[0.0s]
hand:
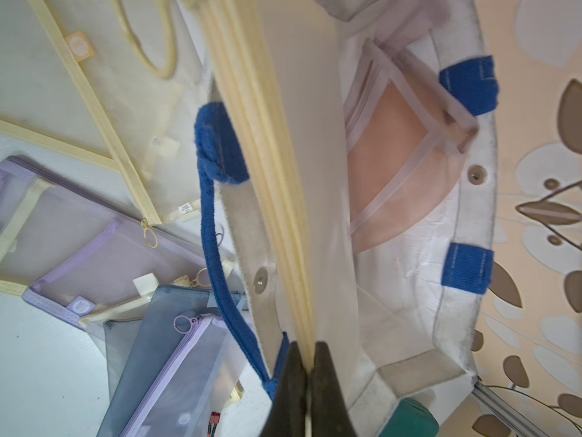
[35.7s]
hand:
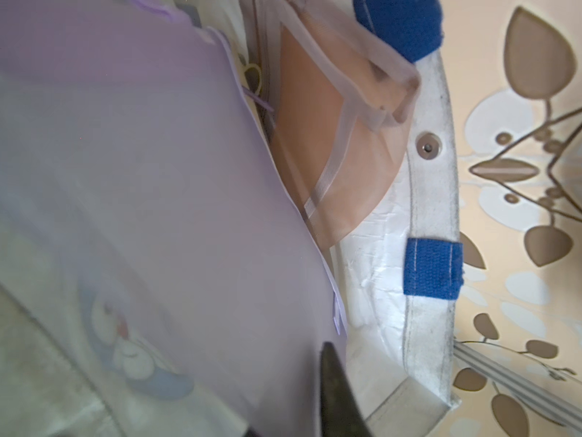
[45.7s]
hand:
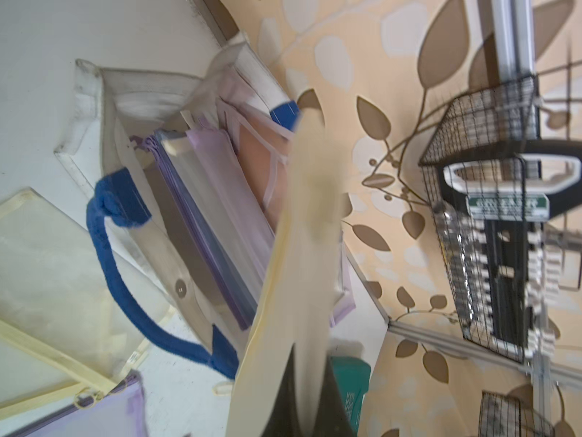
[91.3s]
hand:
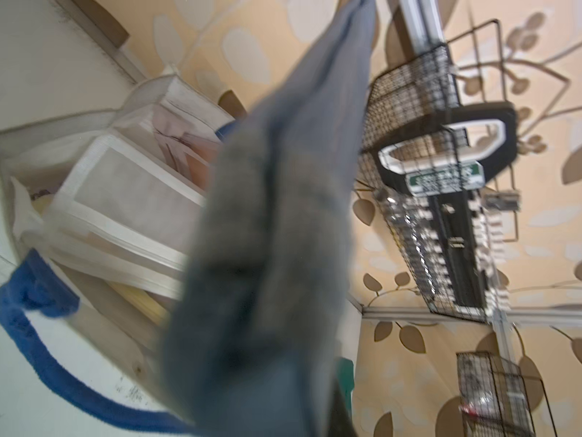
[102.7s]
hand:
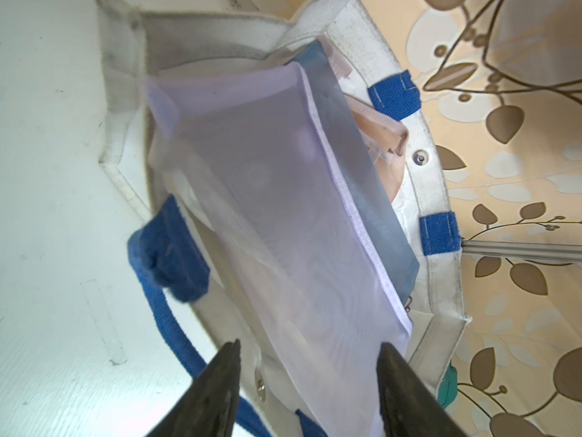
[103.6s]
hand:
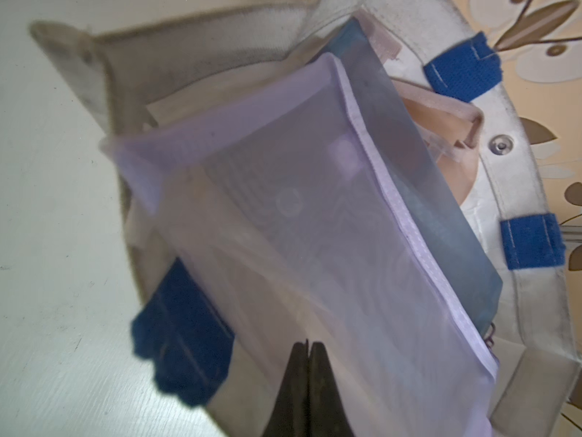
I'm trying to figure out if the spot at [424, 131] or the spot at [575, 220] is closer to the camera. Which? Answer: the spot at [424, 131]
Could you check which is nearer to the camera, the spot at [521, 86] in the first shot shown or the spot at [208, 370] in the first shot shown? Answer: the spot at [521, 86] in the first shot shown
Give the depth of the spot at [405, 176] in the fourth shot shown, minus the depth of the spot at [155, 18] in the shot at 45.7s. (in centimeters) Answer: -12.8 cm
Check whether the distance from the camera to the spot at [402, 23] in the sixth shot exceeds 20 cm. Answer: no
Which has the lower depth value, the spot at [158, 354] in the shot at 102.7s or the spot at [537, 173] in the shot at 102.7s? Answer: the spot at [158, 354] in the shot at 102.7s
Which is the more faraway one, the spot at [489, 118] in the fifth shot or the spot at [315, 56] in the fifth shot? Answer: the spot at [489, 118] in the fifth shot
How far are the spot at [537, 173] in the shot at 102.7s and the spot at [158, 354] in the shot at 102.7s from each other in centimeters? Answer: approx. 66.9 cm
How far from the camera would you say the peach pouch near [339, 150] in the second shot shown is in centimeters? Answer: approx. 15.0 cm
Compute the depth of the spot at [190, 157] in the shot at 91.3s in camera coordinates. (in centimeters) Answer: approx. 26.9 cm
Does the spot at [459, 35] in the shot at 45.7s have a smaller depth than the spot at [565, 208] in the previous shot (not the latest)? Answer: yes
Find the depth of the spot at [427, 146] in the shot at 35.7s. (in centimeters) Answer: approx. 14.1 cm
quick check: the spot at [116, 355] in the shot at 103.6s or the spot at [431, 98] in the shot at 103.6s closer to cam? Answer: the spot at [431, 98] in the shot at 103.6s
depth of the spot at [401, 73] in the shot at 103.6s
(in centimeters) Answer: approx. 16.7 cm
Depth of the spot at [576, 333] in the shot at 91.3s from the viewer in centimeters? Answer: approx. 53.6 cm
